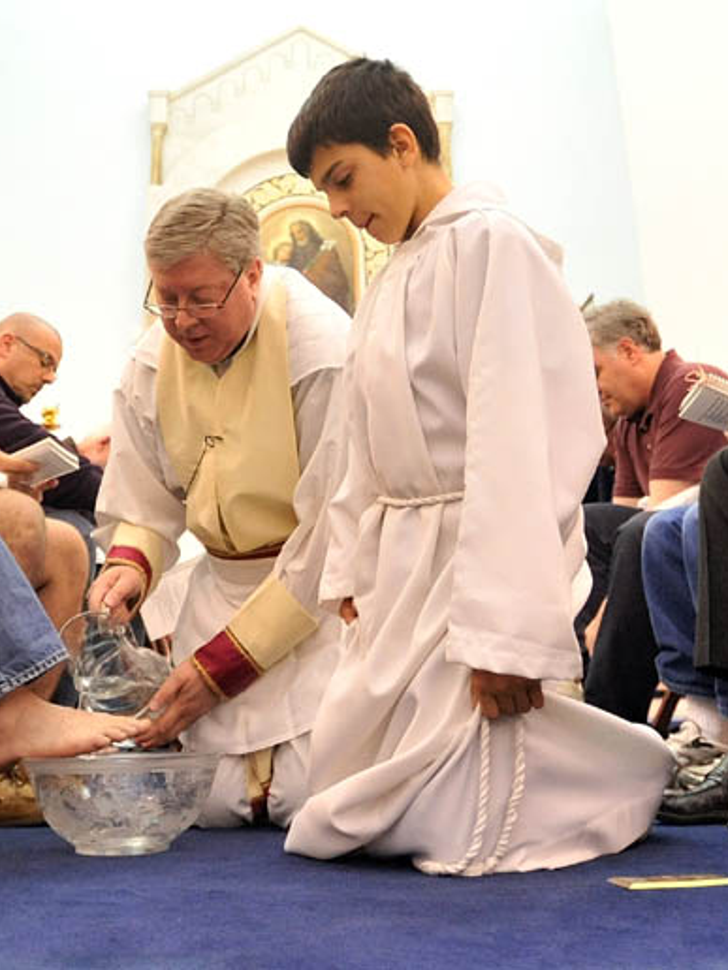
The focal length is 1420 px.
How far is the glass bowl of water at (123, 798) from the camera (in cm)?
226.8
